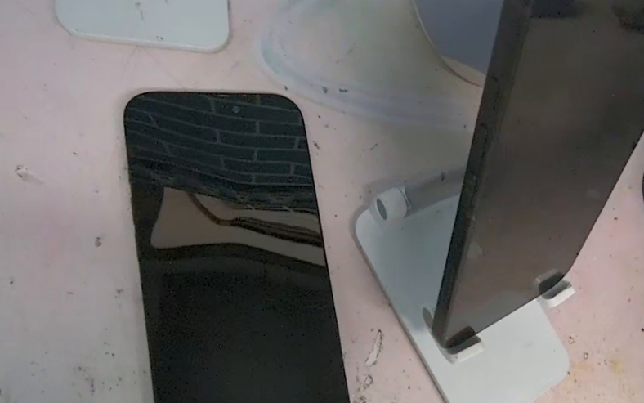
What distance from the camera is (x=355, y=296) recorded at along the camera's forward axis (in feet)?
0.83

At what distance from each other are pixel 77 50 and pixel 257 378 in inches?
6.03

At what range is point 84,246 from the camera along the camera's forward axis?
0.25 meters

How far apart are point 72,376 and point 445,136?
19.3cm

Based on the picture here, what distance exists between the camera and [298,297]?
24.4 cm

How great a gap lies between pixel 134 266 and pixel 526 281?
15.7 centimetres

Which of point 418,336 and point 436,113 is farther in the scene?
point 436,113

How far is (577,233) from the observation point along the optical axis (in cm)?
19.7

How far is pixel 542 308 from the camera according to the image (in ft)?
0.83

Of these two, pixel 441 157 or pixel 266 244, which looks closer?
pixel 266 244

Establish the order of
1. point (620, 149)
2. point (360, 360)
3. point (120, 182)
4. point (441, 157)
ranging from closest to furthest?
1. point (620, 149)
2. point (360, 360)
3. point (120, 182)
4. point (441, 157)

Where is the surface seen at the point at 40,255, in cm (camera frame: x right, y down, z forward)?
(-10.3, 2.2, 24.6)

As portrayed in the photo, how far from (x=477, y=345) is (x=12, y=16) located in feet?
0.76

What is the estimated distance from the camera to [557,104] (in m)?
0.13

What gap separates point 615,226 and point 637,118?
148 millimetres

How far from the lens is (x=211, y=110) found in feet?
0.90

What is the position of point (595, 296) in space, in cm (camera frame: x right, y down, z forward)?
(14.4, 4.5, 26.7)

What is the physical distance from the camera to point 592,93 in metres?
0.14

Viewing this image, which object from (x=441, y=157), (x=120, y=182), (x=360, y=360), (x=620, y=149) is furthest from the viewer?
(x=441, y=157)

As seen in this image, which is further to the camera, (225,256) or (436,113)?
(436,113)

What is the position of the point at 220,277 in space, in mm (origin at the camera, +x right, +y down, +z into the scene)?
(-40, 31, 244)

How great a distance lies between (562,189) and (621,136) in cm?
2.4

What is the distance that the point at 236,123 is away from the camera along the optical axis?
274 millimetres
